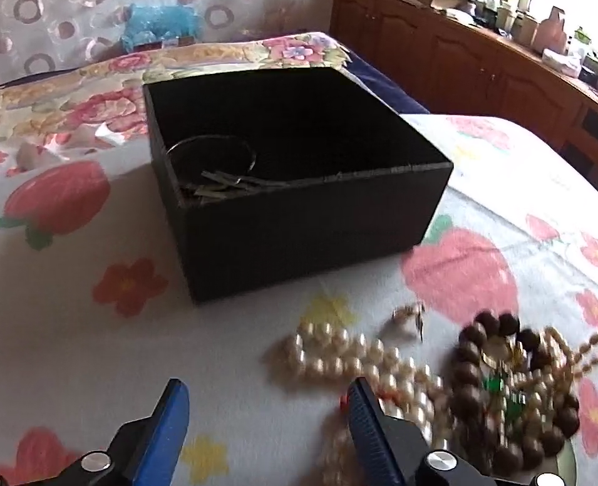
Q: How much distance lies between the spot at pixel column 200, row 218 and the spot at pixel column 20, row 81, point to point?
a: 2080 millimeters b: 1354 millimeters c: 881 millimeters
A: b
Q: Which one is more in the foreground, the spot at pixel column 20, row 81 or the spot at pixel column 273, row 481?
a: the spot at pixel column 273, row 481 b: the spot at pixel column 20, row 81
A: a
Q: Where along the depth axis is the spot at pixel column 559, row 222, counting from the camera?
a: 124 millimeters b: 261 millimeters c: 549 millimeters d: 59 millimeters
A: b
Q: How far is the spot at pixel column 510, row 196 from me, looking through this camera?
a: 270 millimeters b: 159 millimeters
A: a
